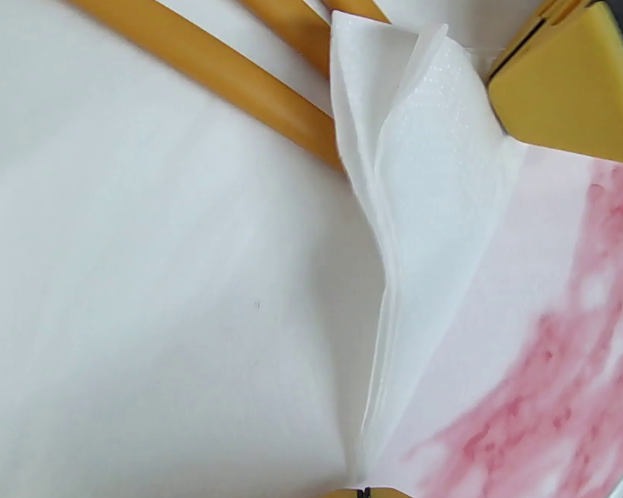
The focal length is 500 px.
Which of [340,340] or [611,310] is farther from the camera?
[611,310]

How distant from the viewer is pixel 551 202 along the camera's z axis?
0.119 m

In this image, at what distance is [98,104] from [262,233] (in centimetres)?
3.7

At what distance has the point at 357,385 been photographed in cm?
9.2

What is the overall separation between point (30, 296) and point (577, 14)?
108 millimetres

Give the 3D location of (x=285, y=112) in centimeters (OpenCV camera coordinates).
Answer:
(-0.5, -2.4, 8.8)

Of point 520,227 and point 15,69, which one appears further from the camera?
point 520,227

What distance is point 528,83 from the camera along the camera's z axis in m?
0.092

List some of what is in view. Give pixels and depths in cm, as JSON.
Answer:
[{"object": "table", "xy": [606, 325], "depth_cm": 12.9}, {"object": "paper napkin", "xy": [123, 288], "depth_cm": 7.9}]

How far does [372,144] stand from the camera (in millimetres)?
84

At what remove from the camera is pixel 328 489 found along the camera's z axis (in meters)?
0.091

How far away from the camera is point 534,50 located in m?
0.086

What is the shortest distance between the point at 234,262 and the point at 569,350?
0.309ft

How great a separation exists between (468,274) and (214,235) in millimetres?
53

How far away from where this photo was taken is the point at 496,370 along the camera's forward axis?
4.37 inches

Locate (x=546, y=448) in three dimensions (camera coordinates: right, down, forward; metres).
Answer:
(0.063, 0.055, 0.119)

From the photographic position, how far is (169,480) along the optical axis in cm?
8.0

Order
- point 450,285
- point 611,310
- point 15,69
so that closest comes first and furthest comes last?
point 15,69
point 450,285
point 611,310
